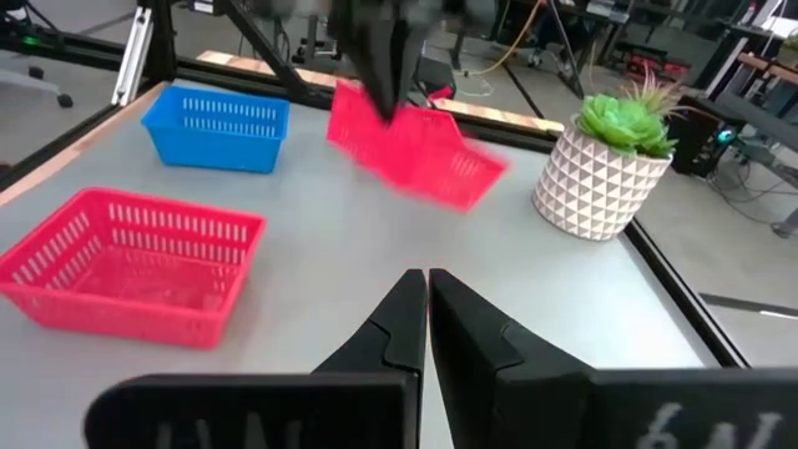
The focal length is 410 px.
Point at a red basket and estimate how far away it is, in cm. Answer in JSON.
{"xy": [129, 268], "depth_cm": 34.0}
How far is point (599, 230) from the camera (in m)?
0.512
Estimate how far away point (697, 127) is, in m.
2.773
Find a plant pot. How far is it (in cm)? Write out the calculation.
Location: (596, 182)
Edges: (547, 163), (639, 204)
Apparent size = sqrt((639 - 547)^2 + (204 - 163)^2) = 101 px
True size ≈ 12.0 cm
Distance = focal length * true size / apparent size = 410 * 12.0 / 101 = 48.7 cm
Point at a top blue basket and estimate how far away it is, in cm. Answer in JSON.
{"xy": [192, 116], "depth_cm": 52.5}
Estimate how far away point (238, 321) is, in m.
0.326
